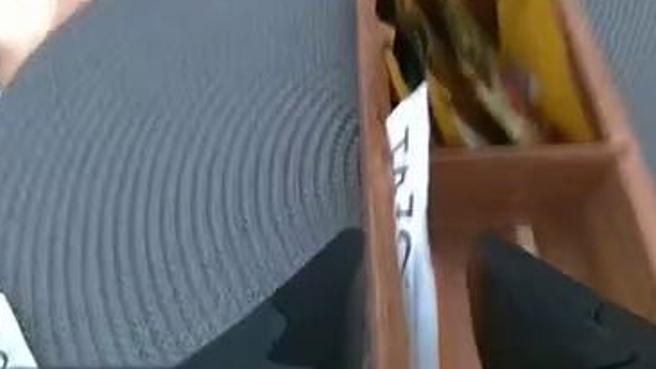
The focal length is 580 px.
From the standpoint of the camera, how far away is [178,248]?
0.201 meters

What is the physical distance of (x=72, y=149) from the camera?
0.737 feet

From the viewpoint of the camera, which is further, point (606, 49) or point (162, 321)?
point (606, 49)

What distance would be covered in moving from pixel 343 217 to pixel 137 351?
7.8 centimetres

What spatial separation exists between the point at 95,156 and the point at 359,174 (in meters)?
0.099

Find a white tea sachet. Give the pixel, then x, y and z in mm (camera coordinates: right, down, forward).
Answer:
[407, 214], at (16, 6, 112)

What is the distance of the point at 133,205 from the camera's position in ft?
0.693

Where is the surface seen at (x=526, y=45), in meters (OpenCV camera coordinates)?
(0.064, -0.045, 0.180)

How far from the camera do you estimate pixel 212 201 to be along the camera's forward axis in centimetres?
21.1

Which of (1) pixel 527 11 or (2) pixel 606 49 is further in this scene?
(2) pixel 606 49

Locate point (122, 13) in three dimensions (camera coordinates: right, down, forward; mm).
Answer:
(-93, -78, 267)

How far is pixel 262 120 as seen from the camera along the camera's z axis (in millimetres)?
232

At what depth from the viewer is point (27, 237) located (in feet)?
0.669

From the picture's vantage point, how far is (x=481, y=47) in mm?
179

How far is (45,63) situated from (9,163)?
0.052 m

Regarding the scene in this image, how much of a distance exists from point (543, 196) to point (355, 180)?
68 millimetres

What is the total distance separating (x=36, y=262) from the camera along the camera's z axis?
0.652ft

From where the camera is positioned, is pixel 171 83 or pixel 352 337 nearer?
pixel 352 337
